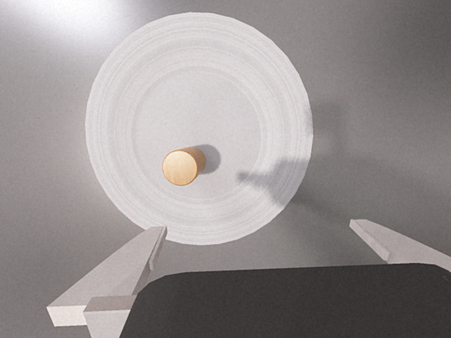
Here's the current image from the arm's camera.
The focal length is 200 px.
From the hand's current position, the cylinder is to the left.
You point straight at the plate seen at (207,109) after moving 3.7 centimetres left and 5.6 centimetres up.
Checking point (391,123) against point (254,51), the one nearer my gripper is point (254,51).
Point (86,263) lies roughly 30.0 centimetres from the fingertips.
